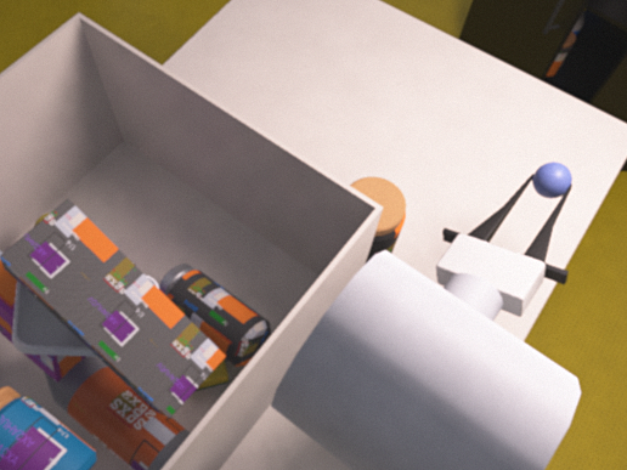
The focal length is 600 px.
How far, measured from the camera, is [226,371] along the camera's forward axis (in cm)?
67.6

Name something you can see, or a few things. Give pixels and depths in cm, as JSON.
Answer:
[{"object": "jar", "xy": [216, 313], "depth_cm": 63.7}, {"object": "box", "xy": [112, 307], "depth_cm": 49.3}]

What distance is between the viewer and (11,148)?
0.68m

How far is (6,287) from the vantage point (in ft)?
1.86

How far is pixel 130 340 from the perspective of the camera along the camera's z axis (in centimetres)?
49.4

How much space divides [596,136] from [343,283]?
0.51 m

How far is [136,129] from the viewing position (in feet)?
2.58

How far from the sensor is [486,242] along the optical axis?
2.037 ft

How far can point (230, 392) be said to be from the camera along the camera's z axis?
1.551 ft

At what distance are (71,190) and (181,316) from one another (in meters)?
0.38

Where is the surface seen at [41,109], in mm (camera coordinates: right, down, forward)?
(-312, -143, 683)

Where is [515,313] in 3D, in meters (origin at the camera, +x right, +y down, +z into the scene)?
(0.194, 0.077, 0.581)

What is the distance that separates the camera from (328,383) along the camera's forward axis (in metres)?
0.26
